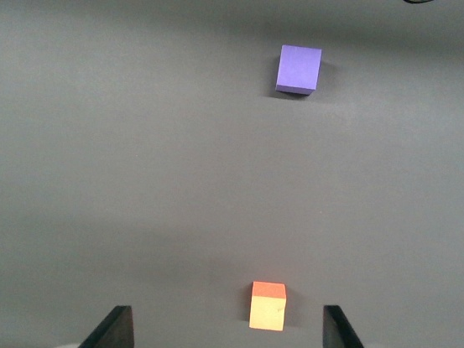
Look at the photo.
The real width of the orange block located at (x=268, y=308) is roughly 59 mm.
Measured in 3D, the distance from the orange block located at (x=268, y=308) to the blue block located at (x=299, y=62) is 412 mm.
